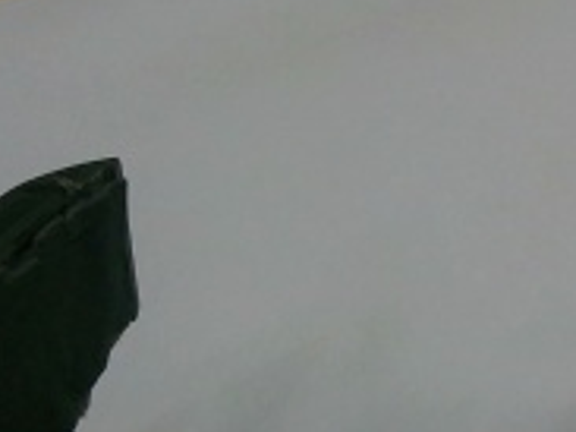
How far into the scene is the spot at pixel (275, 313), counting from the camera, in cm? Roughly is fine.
20 centimetres
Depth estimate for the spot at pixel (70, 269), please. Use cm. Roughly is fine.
8 centimetres
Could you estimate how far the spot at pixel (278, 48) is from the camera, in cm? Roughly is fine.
32 centimetres
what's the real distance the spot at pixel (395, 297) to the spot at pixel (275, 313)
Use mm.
35 millimetres
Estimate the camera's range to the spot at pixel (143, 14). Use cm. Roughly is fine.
36 centimetres
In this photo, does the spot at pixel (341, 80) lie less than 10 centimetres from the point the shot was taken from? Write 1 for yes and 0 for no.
0
